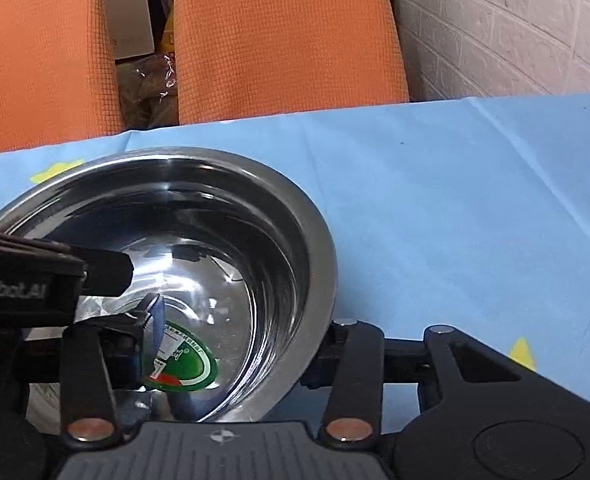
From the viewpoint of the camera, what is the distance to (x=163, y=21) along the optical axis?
906 millimetres

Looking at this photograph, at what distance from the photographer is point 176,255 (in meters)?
0.168

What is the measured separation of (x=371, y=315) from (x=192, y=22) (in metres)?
0.615

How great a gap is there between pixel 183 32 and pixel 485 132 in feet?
1.744

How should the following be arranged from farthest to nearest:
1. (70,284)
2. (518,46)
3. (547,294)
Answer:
1. (518,46)
2. (547,294)
3. (70,284)

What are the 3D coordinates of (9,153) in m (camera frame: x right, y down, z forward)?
(-0.222, -0.064, 0.289)

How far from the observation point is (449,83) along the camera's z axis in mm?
783

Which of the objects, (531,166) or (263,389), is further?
(531,166)

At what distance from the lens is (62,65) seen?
59.9cm

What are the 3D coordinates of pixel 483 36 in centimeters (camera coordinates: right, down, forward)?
(31.9, -31.4, 61.4)

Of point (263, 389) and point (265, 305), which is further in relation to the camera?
point (265, 305)

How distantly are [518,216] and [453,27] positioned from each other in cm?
63.8

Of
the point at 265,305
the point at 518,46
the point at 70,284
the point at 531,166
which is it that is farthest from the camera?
the point at 518,46

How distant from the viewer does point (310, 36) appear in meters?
0.661

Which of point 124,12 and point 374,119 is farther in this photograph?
point 124,12

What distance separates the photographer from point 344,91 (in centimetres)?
70.3

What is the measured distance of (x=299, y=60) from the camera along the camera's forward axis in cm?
67.5

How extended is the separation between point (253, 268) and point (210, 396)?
0.048m

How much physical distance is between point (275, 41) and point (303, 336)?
653 millimetres

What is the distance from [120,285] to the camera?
0.487 feet

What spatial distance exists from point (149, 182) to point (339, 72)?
59.7 cm

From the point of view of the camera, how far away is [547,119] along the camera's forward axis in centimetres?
29.4

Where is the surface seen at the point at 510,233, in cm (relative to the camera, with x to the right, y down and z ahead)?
(11.1, -0.1, 20.7)
